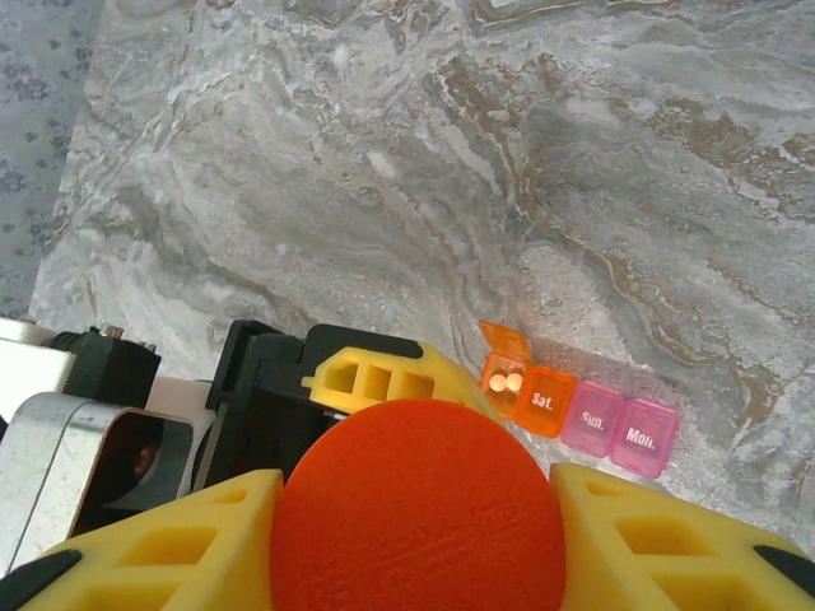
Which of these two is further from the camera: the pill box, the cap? pill box
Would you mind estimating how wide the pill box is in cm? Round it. 3
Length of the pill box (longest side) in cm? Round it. 4
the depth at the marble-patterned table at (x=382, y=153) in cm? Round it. 39
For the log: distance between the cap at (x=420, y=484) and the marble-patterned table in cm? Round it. 35
